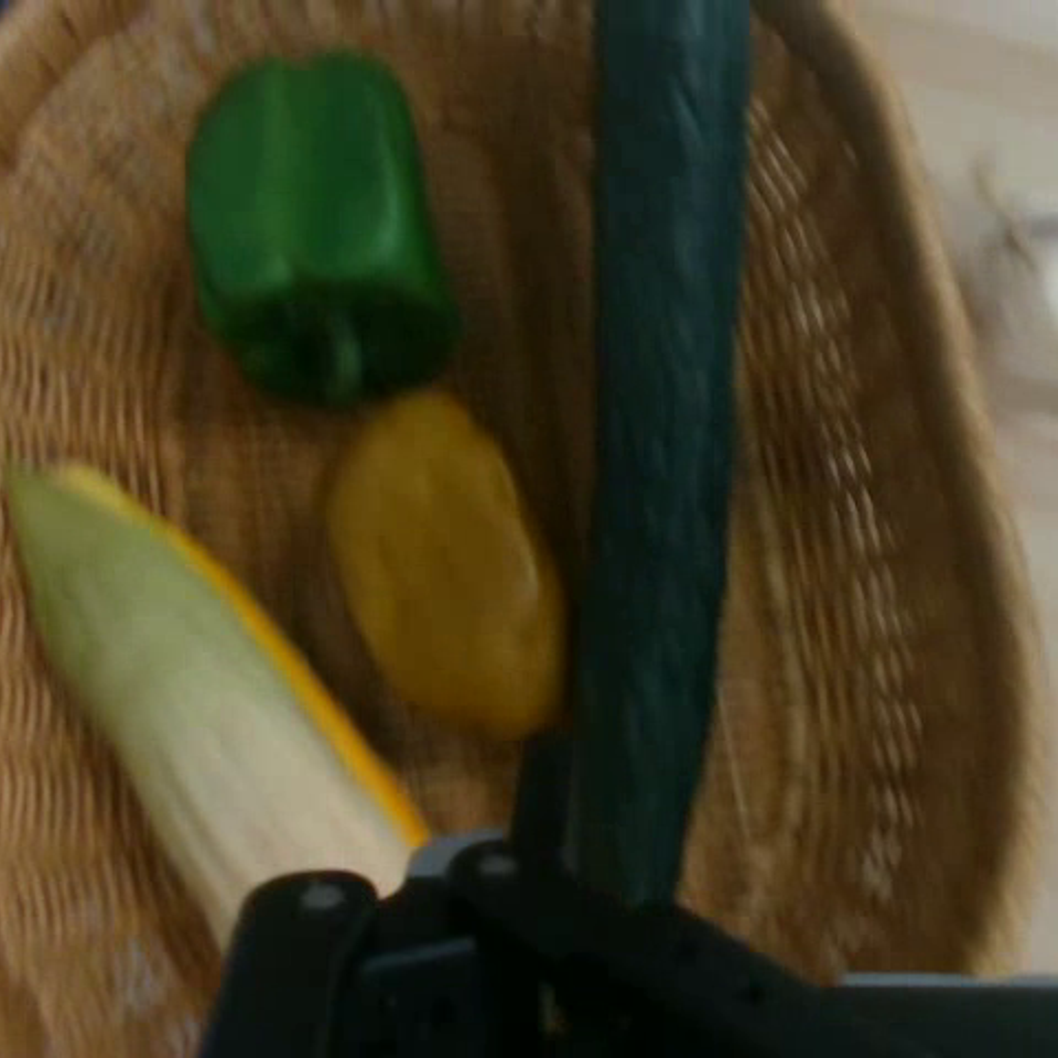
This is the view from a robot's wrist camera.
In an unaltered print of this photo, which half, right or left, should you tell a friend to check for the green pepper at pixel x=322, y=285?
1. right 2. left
2. left
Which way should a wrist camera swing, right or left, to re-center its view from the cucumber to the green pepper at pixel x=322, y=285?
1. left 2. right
1. left
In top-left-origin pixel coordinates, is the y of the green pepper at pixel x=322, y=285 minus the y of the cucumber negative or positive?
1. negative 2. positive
2. positive
